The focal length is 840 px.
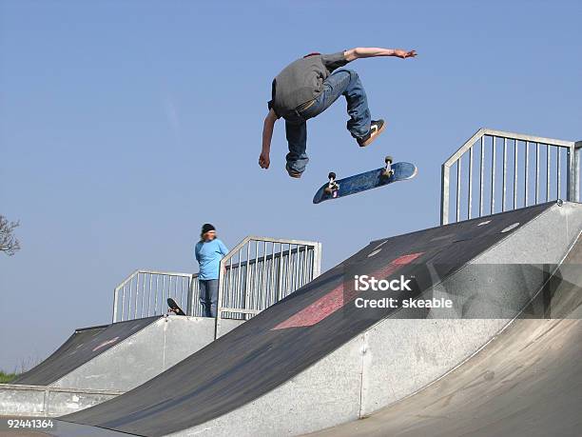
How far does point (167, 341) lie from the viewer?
12.8 metres

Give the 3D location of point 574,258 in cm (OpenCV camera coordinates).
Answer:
(214, 30, 635)

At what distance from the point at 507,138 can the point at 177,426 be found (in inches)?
175

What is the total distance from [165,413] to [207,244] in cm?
661

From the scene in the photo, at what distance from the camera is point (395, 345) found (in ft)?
19.1

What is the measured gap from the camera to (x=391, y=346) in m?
5.80

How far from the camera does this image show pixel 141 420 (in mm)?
6672

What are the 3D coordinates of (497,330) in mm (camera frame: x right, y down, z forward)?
(1497, 812, 6102)

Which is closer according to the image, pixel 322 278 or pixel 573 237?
pixel 573 237

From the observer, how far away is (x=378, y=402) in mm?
5707

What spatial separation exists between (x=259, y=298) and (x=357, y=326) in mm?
7066

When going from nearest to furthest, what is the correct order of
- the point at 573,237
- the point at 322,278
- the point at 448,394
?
the point at 448,394 < the point at 573,237 < the point at 322,278

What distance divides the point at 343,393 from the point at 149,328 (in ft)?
24.8

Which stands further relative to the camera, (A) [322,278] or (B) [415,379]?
(A) [322,278]

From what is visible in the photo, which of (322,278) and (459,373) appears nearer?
(459,373)

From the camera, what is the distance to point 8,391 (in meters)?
10.8

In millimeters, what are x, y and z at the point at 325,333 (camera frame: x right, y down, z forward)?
(268, 887, 6496)

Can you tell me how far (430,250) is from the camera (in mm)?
7500

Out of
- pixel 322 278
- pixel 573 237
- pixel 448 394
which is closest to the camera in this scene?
pixel 448 394

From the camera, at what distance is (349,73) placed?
26.9 ft

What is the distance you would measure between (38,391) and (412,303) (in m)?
6.62

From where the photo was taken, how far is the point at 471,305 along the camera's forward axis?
6.07 m

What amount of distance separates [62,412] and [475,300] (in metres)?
6.65
